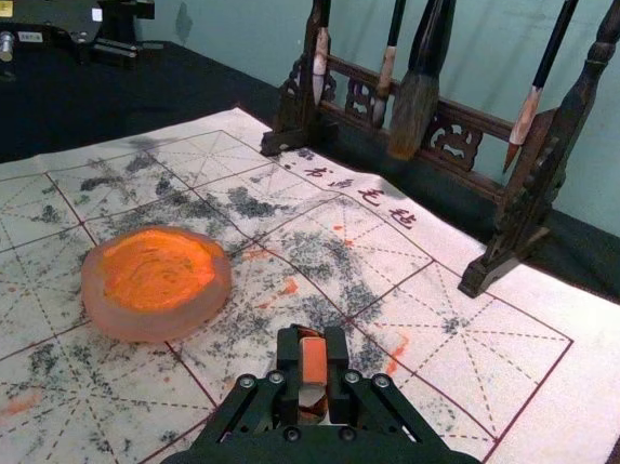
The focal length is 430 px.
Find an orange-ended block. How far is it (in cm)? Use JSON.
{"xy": [313, 347], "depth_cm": 15.1}
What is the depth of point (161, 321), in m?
0.25
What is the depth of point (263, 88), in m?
0.64
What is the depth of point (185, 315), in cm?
25.3
